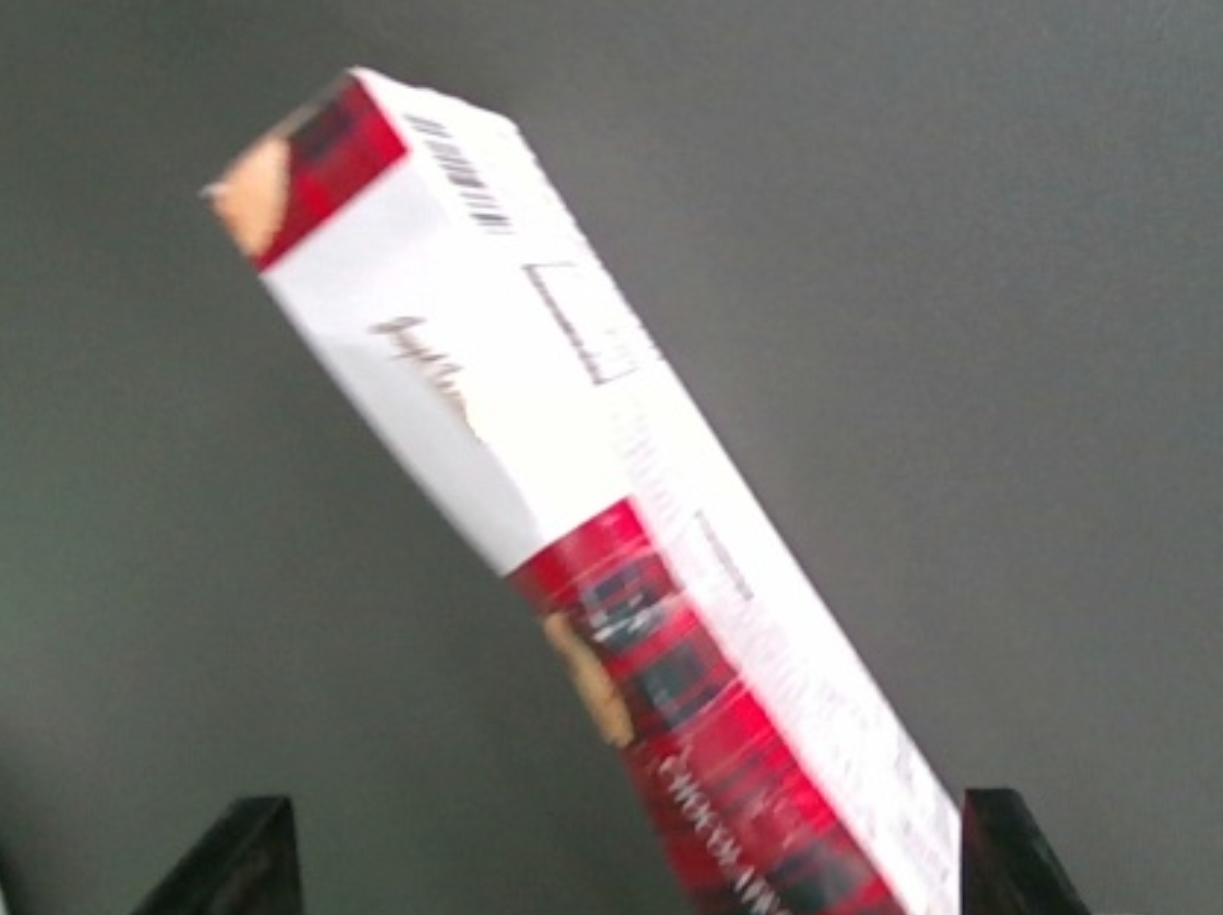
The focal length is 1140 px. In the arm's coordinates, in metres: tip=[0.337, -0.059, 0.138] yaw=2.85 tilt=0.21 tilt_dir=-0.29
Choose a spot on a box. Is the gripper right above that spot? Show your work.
Box: at (611, 626)
Where the gripper would land: (677, 692)
Gap right in the picture ≈ -0.011 m
Gap up in the picture ≈ 0.012 m
Picture right, in the arm's axes = (cos(yaw), sin(yaw)) = (cos(2.85), sin(2.85)) = (-0.958, 0.287)
Picture up, in the arm's axes = (-sin(yaw), cos(yaw)) = (-0.287, -0.958)
Move = gap right · picture right + gap up · picture up = -0.011 · (-0.958, 0.287) + 0.012 · (-0.287, -0.958) = (0.007, -0.015) m
New position = tip + move = (0.337, -0.059) + (0.007, -0.015) = (0.344, -0.074) m
Length of the move = √(0.007² + (-0.015)²) = 0.017 m
Lined up (within 0.02 m)? 0.017 < 0.02, so yes
